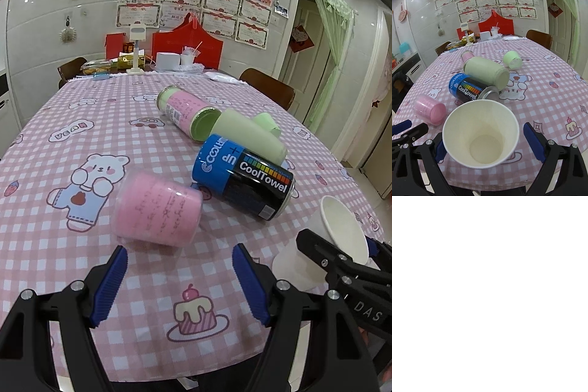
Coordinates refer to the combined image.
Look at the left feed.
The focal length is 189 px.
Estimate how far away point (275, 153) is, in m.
0.219
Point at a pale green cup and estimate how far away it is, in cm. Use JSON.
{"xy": [251, 138], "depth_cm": 22.5}
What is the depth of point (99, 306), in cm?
6.9
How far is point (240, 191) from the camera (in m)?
0.194
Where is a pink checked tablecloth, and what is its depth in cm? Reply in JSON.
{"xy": [55, 240], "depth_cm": 16.6}
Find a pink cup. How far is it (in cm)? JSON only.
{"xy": [158, 213], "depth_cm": 14.0}
